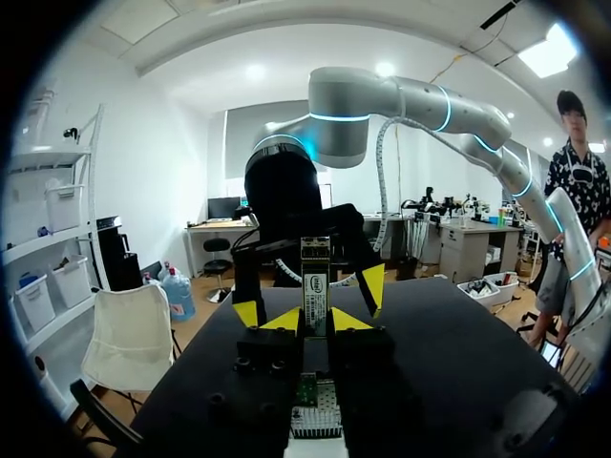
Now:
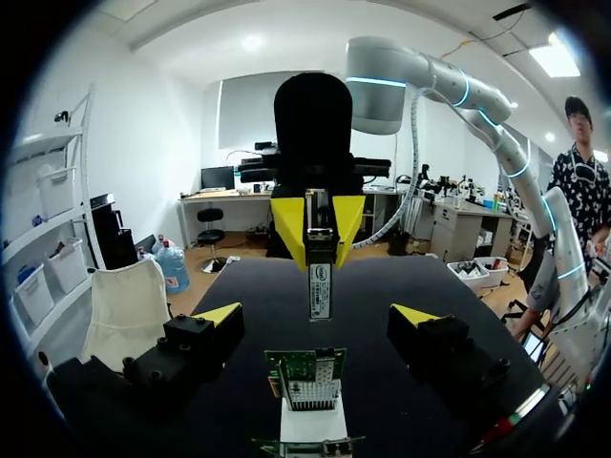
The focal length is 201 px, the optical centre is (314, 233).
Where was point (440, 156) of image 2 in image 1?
[443, 178]
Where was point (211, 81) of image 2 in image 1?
[216, 111]
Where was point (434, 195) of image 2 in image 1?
[440, 217]
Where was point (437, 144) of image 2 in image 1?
[439, 166]
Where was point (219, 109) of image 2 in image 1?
[224, 139]
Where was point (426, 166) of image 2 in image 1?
[430, 189]
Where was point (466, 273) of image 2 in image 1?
[476, 292]
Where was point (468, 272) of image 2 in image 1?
[478, 291]
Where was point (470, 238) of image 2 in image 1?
[478, 256]
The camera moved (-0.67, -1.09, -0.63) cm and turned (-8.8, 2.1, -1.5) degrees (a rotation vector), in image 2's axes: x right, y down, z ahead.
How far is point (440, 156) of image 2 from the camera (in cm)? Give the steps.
In image 1: (443, 178)
Lens distortion: too large to triangulate
Depth ≈ 257.5 cm
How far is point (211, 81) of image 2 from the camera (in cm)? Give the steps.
In image 1: (216, 111)
Lens distortion: too large to triangulate
Depth ≈ 217.9 cm
